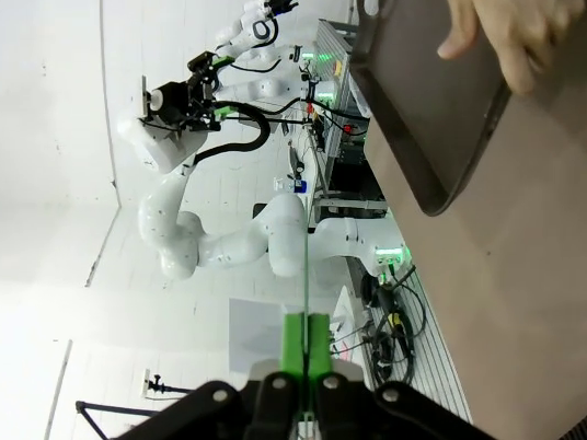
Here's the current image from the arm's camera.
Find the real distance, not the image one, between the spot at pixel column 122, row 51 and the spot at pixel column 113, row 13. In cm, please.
Best guess: 33.2 centimetres.
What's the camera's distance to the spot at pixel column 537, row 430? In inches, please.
That's 14.2 inches.
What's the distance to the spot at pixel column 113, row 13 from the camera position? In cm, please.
Roughly 249.6 centimetres.
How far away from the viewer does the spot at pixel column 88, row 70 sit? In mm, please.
It's about 2759 millimetres away.
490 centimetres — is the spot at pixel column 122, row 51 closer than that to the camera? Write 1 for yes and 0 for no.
1
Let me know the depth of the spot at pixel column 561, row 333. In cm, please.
35.6 centimetres, roughly.
